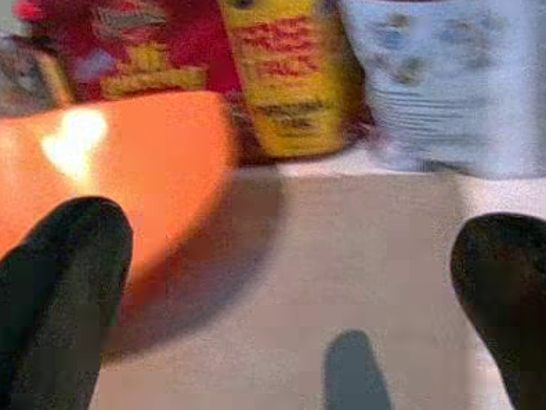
Input: How far from the camera would you say the spot at <358, 184> is?
Output: 30.2cm or so.
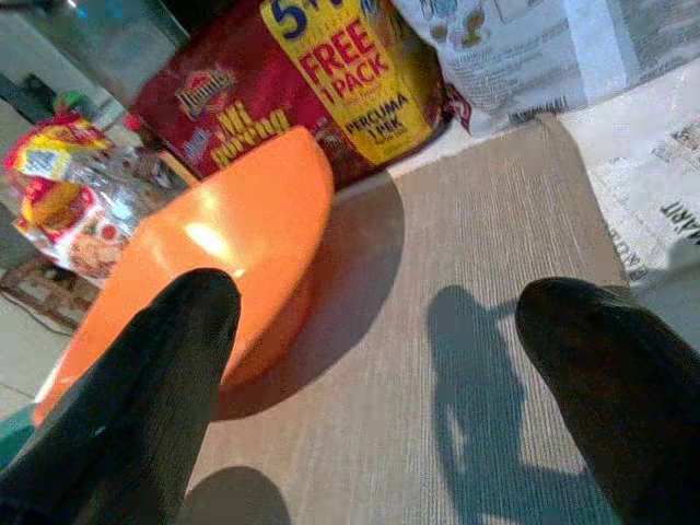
Input: How far from the camera would you say the spot at <461, 144> is?
Output: 25.5cm or so.
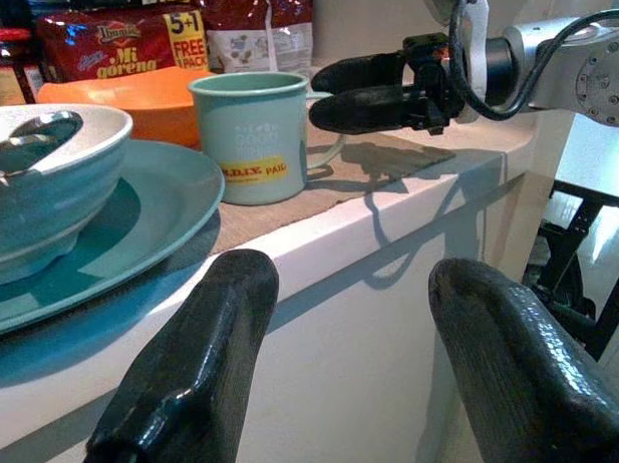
Input: How far from the camera would you say the spot at <470, 328> is?
Output: 8.0cm or so.
